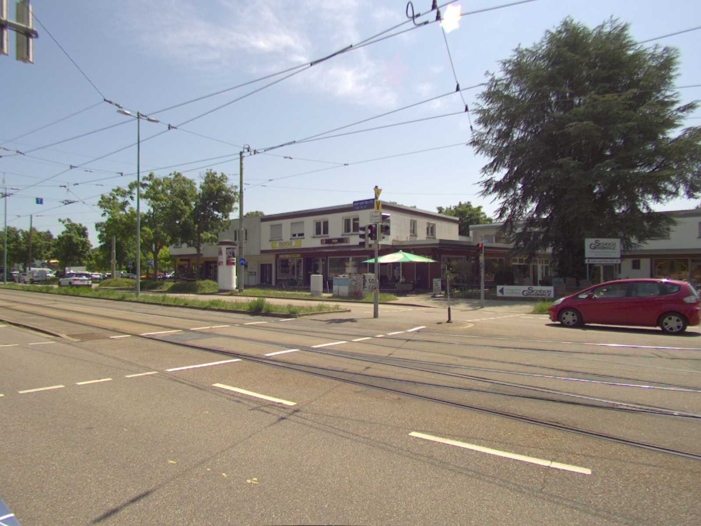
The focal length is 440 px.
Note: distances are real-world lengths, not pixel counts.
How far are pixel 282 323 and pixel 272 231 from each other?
28492 mm

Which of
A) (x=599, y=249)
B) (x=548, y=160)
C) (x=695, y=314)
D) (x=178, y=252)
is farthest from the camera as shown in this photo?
(x=178, y=252)

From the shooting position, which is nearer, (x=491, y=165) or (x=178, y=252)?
(x=491, y=165)

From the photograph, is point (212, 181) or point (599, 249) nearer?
point (599, 249)

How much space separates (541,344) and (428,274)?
2435cm

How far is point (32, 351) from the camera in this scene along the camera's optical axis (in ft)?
26.6

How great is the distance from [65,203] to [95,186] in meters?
1.99

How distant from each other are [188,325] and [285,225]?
27582mm

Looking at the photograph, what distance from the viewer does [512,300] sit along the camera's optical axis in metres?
25.3

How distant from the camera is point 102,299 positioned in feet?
80.0

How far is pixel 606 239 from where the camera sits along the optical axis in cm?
2977

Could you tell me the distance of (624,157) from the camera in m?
27.6

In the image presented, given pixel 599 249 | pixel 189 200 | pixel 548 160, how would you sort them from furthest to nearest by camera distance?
pixel 189 200 > pixel 548 160 > pixel 599 249

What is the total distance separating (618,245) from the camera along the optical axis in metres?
29.9

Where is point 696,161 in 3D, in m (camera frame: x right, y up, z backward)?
(20.01, 5.72, -27.04)

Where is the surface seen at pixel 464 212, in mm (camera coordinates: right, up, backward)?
(14693, 6369, -58038)

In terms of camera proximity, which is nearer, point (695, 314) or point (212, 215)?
point (695, 314)

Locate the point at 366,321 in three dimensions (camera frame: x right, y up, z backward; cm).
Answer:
(49, -185, -1432)

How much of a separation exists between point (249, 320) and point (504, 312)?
12408mm

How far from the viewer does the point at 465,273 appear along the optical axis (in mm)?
31459

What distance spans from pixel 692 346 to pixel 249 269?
132 feet

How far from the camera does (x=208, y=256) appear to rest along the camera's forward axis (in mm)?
47633

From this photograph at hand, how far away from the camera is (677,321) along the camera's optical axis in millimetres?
12545
